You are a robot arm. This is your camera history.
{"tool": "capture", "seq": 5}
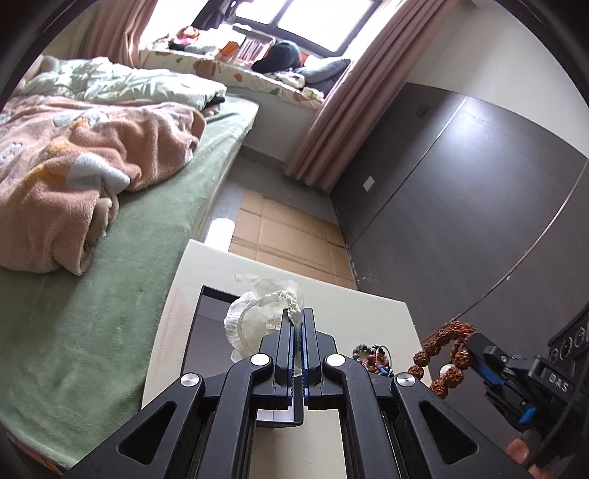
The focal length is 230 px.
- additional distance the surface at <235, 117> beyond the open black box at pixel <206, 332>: 61.0 cm.
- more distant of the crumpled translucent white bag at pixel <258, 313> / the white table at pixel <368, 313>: The white table.
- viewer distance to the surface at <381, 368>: 27.6 cm.
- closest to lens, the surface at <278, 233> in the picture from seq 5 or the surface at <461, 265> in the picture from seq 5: The surface at <461, 265> in the picture from seq 5.
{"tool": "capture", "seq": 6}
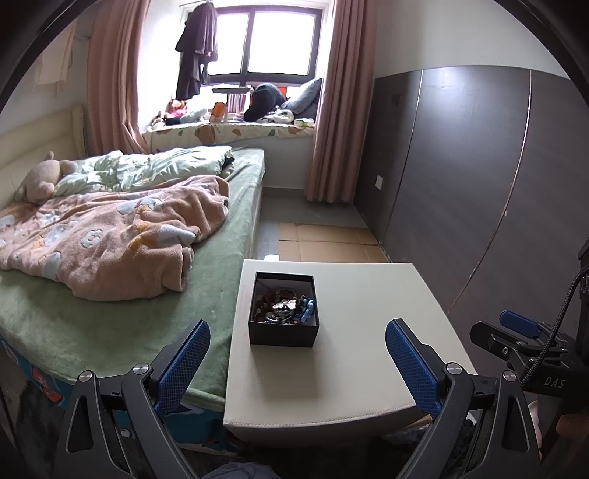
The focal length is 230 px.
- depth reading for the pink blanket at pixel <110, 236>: 39.0 cm.
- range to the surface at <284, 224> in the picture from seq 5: 126.0 cm.
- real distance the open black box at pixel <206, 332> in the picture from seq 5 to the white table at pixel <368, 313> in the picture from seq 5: 27.1 cm.
